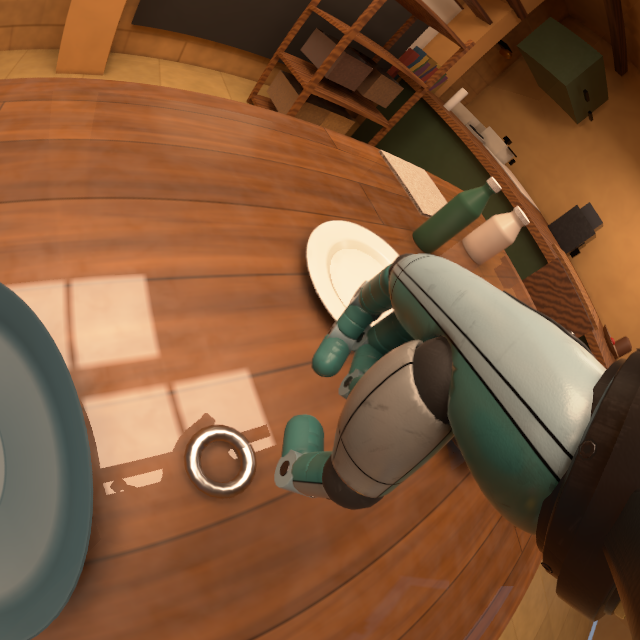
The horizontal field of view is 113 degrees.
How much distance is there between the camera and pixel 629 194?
2.27 metres

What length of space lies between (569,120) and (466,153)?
231.3 cm

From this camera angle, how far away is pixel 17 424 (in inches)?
6.87

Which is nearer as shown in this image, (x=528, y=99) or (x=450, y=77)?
(x=450, y=77)

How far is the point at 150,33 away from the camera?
5.359 ft

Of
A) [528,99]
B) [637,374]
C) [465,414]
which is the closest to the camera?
[637,374]

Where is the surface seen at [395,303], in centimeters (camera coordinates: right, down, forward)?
(2.9, -0.6, 12.3)

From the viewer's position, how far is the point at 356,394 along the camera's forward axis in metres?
0.10

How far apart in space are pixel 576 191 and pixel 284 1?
12.041ft

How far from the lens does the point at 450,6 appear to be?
6.660 feet

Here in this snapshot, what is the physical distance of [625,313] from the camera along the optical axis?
8.279ft

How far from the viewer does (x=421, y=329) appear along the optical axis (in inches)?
3.95

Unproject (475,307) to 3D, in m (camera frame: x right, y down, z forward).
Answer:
(0.043, -0.003, 0.083)

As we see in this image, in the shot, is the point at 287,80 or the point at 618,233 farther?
the point at 618,233

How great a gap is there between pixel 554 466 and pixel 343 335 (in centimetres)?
15.9

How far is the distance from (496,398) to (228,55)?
3292mm

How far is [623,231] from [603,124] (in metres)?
1.33

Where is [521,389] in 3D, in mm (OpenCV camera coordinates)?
(42, 14, 58)

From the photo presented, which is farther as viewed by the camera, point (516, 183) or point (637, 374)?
point (516, 183)

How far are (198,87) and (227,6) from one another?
77.6 centimetres

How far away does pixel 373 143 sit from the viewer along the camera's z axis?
2.33 m

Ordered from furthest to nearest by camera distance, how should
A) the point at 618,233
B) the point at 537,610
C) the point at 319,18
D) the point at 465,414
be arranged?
the point at 618,233 → the point at 319,18 → the point at 537,610 → the point at 465,414

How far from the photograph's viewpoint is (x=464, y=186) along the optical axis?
2.19 m
